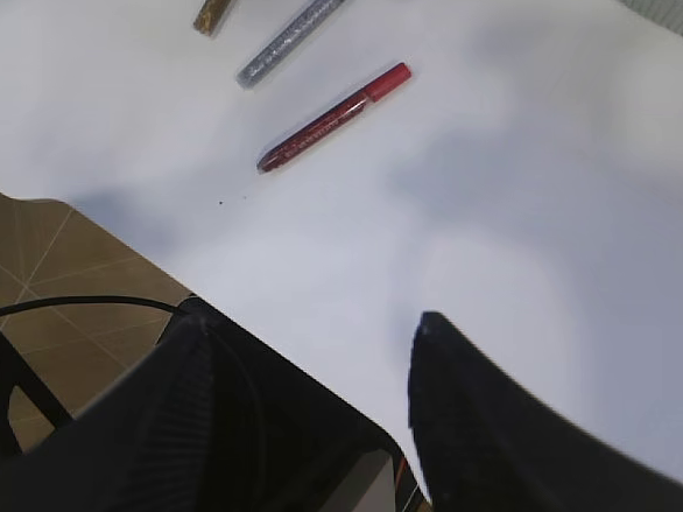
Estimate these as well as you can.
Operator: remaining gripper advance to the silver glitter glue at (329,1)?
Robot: about 0.353 m
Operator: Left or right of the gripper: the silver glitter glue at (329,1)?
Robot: right
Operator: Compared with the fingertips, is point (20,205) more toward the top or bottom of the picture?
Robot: top
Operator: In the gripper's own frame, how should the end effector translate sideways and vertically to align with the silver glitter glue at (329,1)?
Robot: 0.024 m to the right and 0.038 m up
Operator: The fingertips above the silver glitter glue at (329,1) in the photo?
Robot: no
